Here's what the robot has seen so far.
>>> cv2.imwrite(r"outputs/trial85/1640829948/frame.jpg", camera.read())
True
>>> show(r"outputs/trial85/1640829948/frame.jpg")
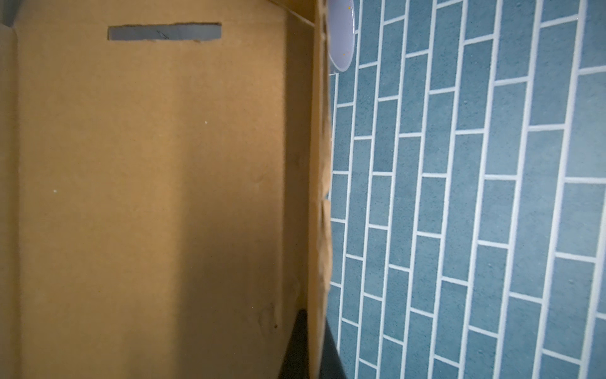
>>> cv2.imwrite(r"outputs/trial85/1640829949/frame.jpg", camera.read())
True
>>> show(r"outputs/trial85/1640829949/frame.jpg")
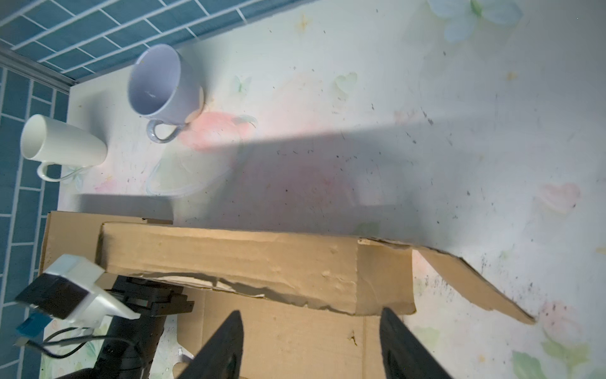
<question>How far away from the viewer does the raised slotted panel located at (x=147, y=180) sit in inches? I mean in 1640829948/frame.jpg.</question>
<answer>Around 3.9 inches.</answer>
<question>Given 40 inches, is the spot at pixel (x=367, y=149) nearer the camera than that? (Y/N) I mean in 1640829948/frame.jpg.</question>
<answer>Y</answer>
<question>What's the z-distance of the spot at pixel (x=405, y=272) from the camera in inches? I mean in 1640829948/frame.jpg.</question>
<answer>It's roughly 14.8 inches from the lens.</answer>
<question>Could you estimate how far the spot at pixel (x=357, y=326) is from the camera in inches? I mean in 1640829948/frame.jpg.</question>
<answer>Roughly 16.7 inches.</answer>
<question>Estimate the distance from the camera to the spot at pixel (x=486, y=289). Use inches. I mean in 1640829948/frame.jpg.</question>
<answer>Estimated at 12.6 inches.</answer>
